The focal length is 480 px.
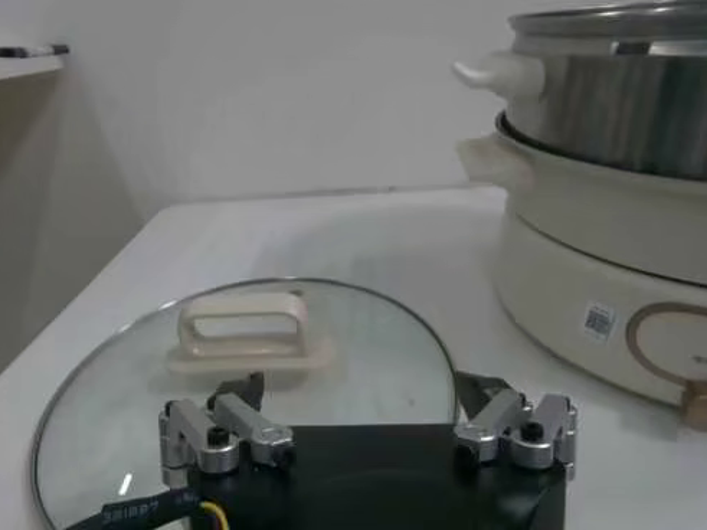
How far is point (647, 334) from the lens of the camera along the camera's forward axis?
28.1 cm

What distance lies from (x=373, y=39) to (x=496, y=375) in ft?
1.46

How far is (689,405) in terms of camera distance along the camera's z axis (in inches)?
10.61

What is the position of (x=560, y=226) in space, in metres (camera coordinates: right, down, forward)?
(0.131, -0.024, 0.306)

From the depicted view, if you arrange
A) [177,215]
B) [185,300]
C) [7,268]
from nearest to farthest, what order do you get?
[185,300]
[177,215]
[7,268]

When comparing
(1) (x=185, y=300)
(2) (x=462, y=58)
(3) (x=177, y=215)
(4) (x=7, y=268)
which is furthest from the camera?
(4) (x=7, y=268)

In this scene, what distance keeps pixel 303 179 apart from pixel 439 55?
0.785ft

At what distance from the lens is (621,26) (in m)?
0.24

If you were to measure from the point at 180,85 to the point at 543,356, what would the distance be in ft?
1.78

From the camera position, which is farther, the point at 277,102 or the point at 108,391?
the point at 277,102

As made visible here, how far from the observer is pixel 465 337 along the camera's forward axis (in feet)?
1.22

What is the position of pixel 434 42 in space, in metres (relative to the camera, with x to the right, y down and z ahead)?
(0.099, -0.274, 0.594)

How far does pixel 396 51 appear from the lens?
0.60 metres

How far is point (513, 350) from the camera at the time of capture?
1.173 ft

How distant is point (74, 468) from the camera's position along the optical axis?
10.97 inches

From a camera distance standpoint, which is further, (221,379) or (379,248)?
(379,248)

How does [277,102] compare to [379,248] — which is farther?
[277,102]

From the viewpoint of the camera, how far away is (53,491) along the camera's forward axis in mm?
265

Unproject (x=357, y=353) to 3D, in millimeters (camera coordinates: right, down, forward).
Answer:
(3, 67, 359)

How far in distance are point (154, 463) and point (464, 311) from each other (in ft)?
0.85

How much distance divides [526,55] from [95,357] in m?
0.38

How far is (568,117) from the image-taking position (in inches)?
10.97

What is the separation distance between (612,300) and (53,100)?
0.69 metres
